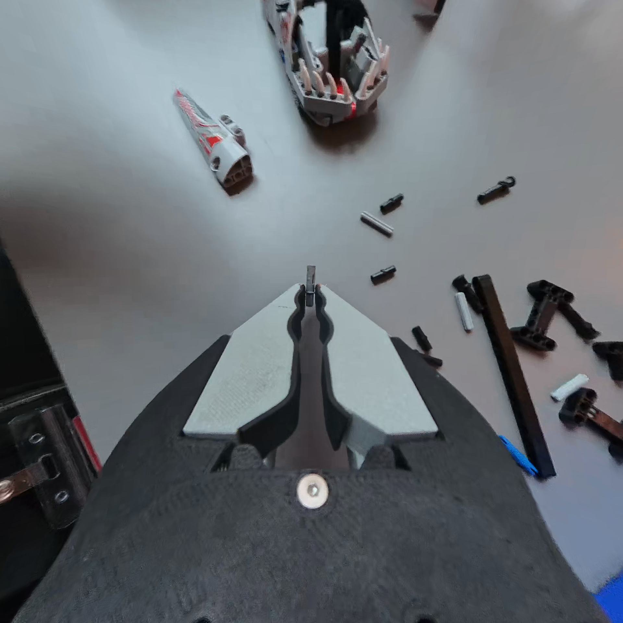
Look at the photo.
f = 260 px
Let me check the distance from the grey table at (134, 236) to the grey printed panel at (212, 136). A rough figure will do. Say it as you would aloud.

eight centimetres

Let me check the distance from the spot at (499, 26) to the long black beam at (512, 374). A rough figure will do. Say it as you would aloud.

twenty-five centimetres

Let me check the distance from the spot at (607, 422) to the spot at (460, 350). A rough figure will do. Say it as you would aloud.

nine centimetres

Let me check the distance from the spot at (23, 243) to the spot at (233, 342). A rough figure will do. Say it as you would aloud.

nineteen centimetres

